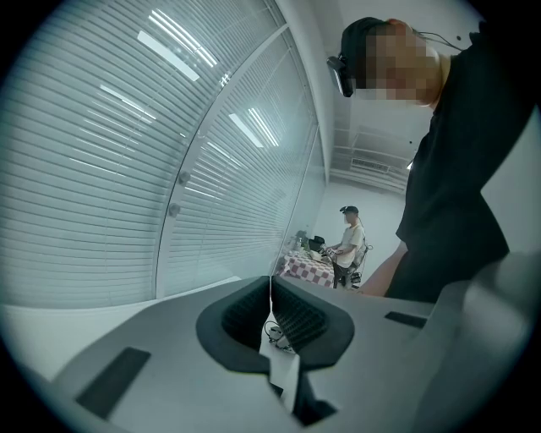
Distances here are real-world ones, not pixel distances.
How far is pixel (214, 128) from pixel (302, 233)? Best guess: 219 centimetres.
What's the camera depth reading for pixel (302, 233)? The depth is 232 centimetres.
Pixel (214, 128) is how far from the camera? Somewhere near 39 centimetres.
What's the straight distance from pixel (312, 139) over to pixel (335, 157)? Approximately 250 centimetres.
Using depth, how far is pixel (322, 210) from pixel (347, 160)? Around 165 centimetres.
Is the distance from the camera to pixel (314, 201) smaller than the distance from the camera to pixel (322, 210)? Yes
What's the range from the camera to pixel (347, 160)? The depth is 317 centimetres.
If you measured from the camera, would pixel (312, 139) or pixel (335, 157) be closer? Pixel (312, 139).
